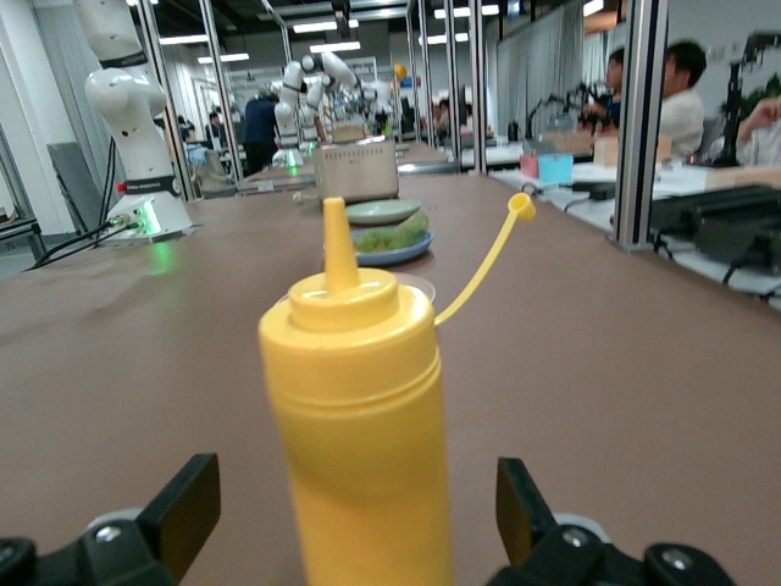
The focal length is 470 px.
(1) Current distance from fingertips to the bottle seen at [348, 347]?
Solution: 2.1 inches, roughly.
